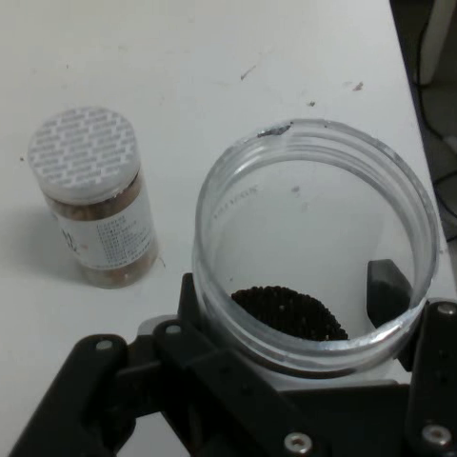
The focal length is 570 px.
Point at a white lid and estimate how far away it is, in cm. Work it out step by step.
Pixel: (84, 159)
Edge pixels: (32, 168), (136, 142)
Size in pixels = √((136 − 32)² + (168 − 142)²) = 107 px
Actual size ≈ 6.1 cm
Depth = focal length × actual size ÷ size in pixels = 570 × 6.1 ÷ 107 = 32.5 cm
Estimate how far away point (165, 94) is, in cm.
52.7
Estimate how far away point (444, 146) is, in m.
1.171
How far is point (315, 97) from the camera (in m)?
0.513
